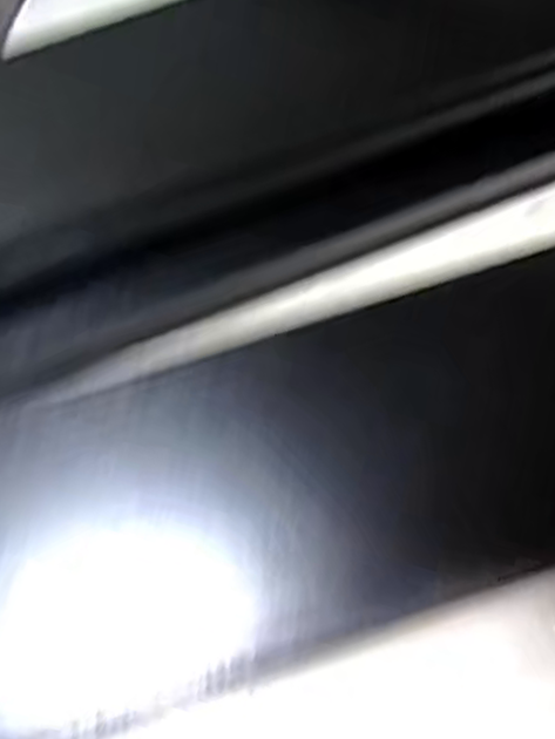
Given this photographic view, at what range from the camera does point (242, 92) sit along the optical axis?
42.0cm

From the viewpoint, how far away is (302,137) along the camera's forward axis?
0.43m

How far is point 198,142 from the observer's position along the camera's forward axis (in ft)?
1.37

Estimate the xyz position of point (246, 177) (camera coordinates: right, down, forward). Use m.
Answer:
(-0.014, -0.091, 0.426)

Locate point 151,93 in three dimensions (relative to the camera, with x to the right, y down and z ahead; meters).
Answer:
(-0.058, -0.129, 0.421)

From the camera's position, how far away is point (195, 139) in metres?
0.42

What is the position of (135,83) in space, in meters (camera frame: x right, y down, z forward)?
(-0.065, -0.134, 0.423)

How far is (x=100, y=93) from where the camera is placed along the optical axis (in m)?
0.42

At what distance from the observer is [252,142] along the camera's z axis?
1.382ft

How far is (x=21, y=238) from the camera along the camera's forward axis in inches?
16.32

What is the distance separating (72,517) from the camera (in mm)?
491

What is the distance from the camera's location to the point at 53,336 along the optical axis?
48.0 centimetres
